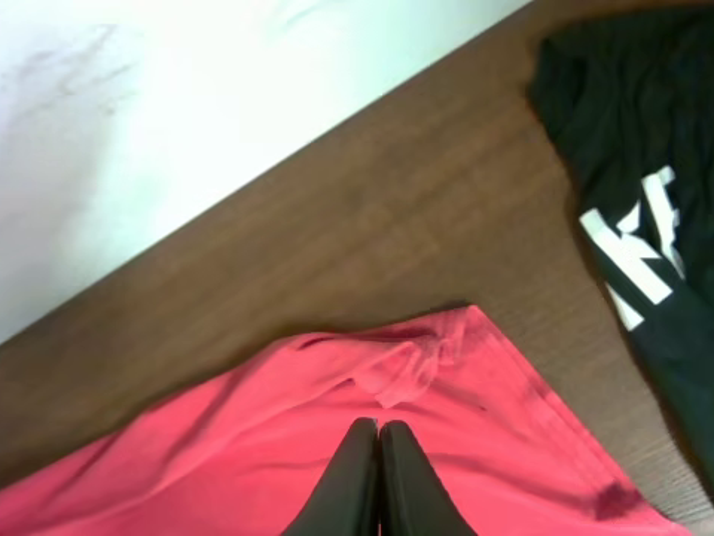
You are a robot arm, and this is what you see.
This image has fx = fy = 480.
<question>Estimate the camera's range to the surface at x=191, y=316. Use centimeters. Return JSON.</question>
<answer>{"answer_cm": 43.7}</answer>
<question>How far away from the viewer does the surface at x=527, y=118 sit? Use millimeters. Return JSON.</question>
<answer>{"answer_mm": 402}</answer>
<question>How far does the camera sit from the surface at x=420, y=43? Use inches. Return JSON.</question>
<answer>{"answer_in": 15.6}</answer>
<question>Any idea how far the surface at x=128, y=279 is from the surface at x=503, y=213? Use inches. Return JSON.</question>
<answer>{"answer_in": 13.6}</answer>
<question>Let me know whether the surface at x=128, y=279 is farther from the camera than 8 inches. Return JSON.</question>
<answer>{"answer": true}</answer>
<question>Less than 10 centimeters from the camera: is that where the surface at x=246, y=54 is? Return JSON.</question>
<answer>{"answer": false}</answer>
